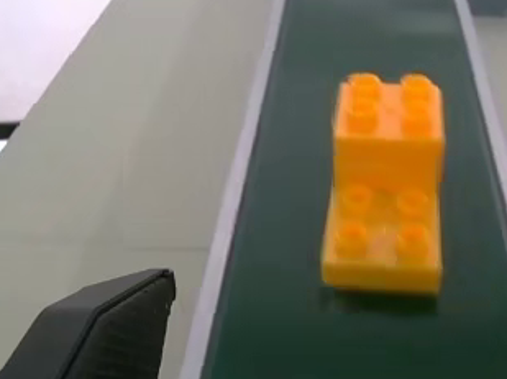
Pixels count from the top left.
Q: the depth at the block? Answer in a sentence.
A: I'd estimate 17.1 centimeters.
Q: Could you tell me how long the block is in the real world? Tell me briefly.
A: around 5.6 centimeters
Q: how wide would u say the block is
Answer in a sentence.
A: It's about 2.8 centimeters across.
